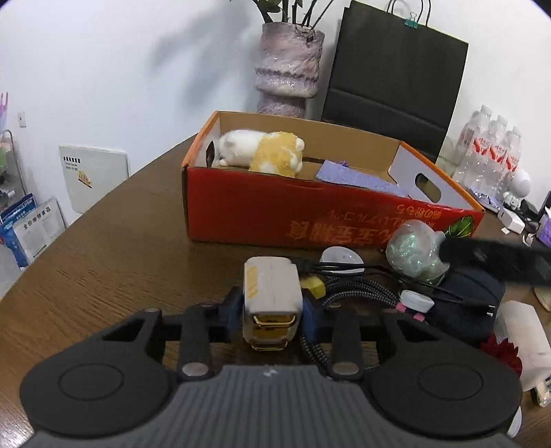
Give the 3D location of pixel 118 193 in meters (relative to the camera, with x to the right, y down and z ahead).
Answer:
(-0.180, -0.045, 0.262)

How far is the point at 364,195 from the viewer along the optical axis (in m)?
0.19

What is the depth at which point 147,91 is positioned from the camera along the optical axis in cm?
57.4

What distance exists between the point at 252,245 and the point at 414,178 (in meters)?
0.29

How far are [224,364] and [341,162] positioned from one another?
36.0 cm

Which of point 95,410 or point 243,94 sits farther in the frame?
point 243,94

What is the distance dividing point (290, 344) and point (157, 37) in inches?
28.79

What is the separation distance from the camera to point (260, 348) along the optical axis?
5.46 inches

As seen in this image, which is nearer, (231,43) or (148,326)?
(148,326)

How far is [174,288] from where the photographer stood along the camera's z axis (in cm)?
17.5

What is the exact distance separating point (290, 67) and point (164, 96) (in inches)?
14.92

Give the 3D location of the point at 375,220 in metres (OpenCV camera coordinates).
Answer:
(0.090, -0.009, 0.210)

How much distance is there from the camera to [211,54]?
0.50m

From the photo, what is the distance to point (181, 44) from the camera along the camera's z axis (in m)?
0.49

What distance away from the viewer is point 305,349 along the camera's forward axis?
0.467ft

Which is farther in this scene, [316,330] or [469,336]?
[469,336]

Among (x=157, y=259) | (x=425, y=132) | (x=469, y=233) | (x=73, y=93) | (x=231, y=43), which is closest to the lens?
(x=157, y=259)

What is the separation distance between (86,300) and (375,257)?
250 mm

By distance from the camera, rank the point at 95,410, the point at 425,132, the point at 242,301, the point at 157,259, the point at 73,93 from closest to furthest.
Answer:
the point at 95,410 < the point at 242,301 < the point at 157,259 < the point at 425,132 < the point at 73,93

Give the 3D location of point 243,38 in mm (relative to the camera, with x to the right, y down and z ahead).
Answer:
(-64, -438, 465)

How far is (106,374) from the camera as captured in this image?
4.9 centimetres

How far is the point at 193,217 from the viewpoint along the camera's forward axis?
7.79 inches

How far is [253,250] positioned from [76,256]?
0.16m
